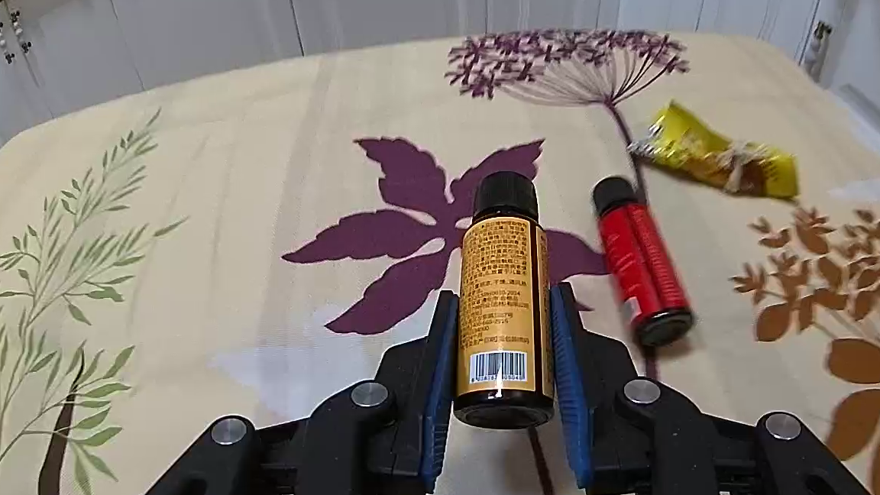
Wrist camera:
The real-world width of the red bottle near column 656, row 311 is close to 0.8 inches.
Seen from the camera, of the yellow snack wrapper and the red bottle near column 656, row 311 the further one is the yellow snack wrapper.
